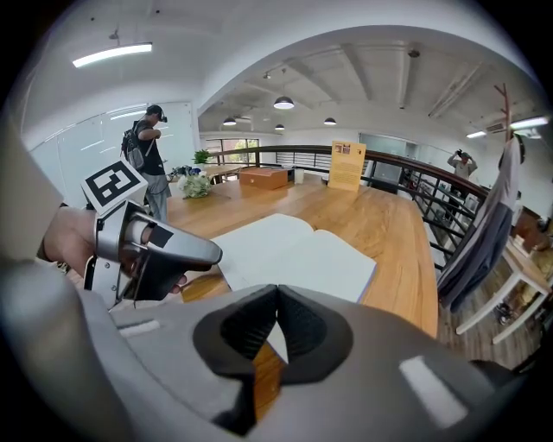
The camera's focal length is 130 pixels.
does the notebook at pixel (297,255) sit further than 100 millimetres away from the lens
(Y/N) Y
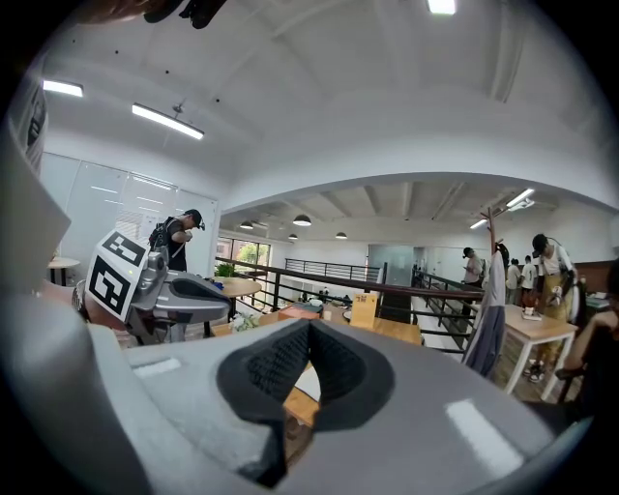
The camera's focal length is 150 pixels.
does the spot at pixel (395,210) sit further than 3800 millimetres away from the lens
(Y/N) Y
